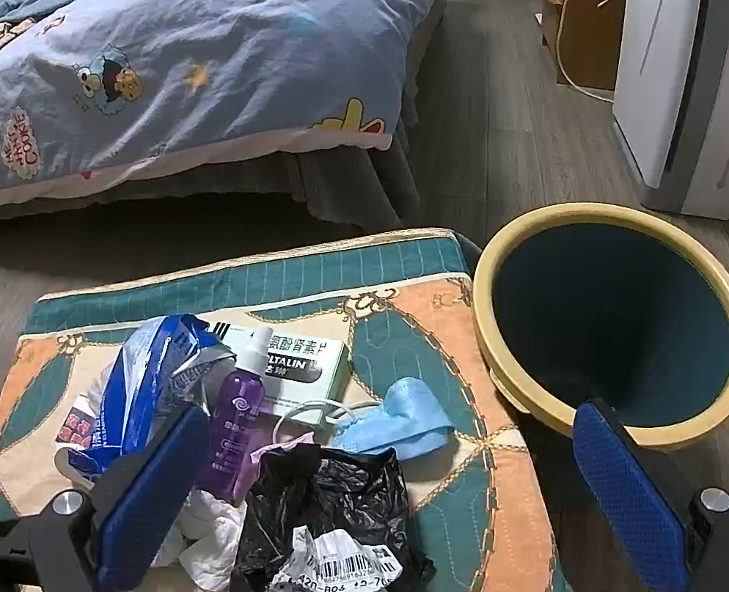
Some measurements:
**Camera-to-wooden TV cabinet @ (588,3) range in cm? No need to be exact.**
98 centimeters

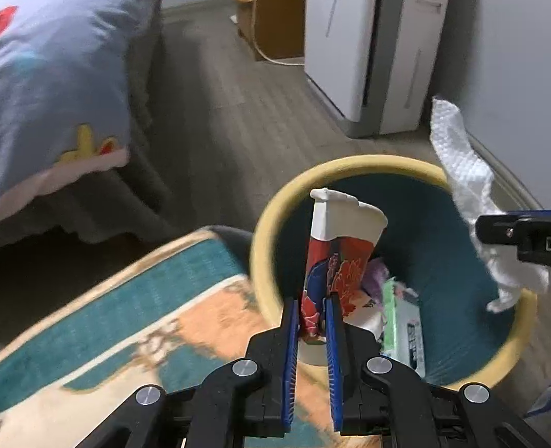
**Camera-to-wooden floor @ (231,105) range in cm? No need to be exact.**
94 centimeters

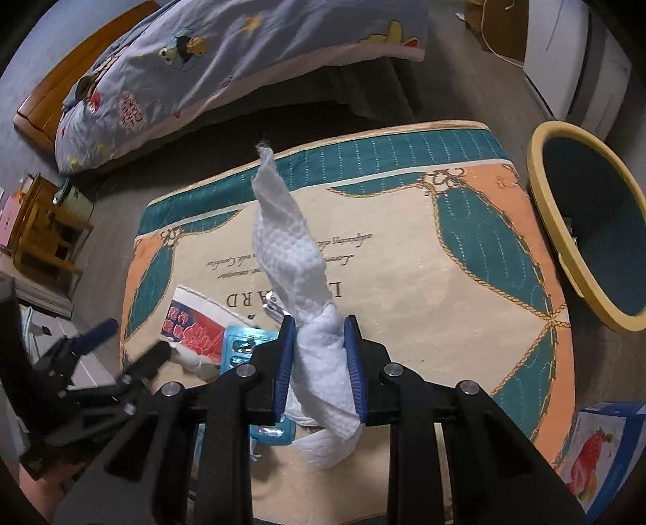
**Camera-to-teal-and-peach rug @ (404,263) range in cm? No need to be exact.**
19 centimeters

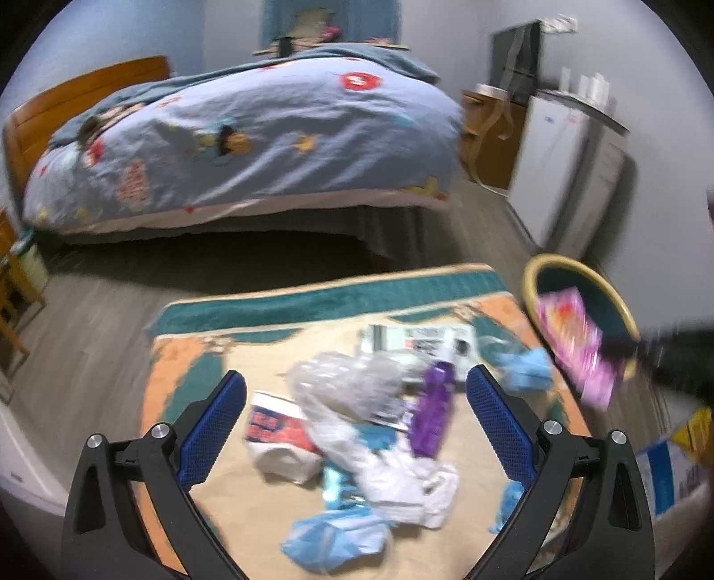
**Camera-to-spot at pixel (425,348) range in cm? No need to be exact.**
29 centimeters

